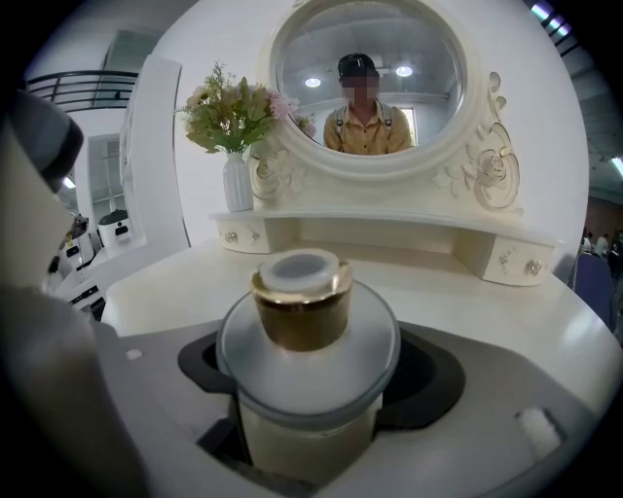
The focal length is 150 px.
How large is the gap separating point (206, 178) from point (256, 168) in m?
0.305

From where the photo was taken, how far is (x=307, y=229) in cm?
35.2

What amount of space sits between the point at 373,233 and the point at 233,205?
302 millimetres

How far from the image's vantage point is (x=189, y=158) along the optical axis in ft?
1.581

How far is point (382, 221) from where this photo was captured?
0.276m

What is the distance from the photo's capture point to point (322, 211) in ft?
0.687

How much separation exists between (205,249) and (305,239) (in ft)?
0.904

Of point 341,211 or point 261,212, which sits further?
point 261,212

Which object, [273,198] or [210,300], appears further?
[273,198]

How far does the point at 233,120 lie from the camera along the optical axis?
225mm

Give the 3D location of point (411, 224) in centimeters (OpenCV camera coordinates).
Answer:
(18.8, -4.4, 25.3)

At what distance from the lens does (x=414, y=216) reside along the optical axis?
0.162 m

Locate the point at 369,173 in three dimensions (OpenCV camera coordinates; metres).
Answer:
(0.104, -0.138, 0.250)

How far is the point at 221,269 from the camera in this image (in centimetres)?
24.9

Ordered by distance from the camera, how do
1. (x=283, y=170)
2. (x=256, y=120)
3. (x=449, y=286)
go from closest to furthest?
(x=449, y=286)
(x=256, y=120)
(x=283, y=170)

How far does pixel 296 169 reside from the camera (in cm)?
31.0

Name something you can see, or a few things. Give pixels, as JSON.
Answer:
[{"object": "pale cap", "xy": [303, 277]}, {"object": "oval mirror", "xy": [365, 88]}]

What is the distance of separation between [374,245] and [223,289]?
11.50 inches
